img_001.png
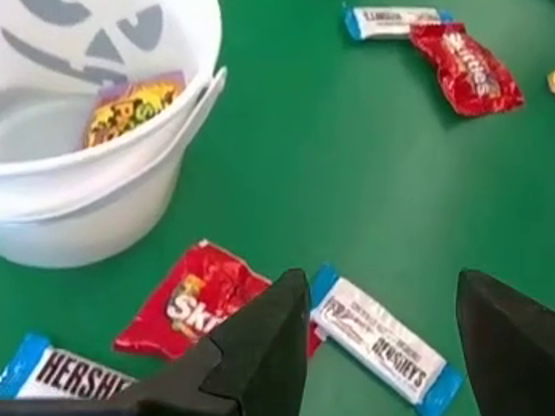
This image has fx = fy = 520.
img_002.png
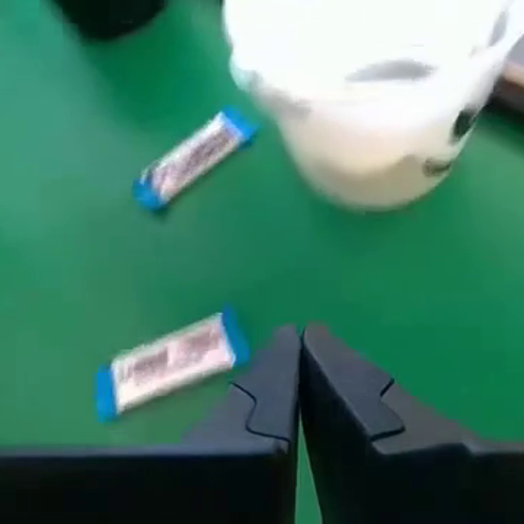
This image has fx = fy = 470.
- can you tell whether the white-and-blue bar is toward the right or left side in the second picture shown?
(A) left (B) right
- A
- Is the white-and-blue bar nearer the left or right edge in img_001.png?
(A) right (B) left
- A
